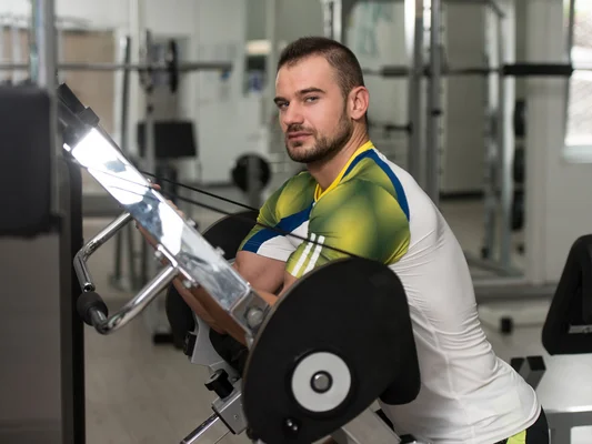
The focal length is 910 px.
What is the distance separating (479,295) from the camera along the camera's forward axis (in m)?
4.77

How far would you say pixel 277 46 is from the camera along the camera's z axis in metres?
5.13

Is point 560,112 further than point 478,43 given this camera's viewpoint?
No

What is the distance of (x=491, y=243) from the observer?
5693 mm

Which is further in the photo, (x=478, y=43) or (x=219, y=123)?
(x=478, y=43)

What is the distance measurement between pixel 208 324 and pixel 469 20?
627cm

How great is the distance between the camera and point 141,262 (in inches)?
196

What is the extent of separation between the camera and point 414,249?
1446 millimetres

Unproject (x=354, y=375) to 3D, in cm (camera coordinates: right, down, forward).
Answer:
(8, 21, 125)

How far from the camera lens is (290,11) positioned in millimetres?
5106

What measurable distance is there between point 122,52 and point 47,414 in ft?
10.6

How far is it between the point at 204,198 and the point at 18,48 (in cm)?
144

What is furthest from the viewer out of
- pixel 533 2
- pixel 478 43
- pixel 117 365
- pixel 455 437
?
pixel 478 43

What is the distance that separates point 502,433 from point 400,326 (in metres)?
0.36

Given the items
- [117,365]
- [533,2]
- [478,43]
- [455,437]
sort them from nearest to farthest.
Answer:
[455,437] < [117,365] < [533,2] < [478,43]

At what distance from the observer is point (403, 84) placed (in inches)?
220

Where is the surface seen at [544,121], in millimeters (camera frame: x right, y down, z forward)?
(1373, -555, 5044)

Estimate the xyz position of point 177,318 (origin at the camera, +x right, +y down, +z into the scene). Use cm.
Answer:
(-22, 18, 169)

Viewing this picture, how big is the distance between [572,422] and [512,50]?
11.1 feet

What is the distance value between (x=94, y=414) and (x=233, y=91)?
8.36 feet

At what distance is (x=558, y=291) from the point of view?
204 cm

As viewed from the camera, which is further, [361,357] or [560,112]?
[560,112]

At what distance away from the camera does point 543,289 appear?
482cm
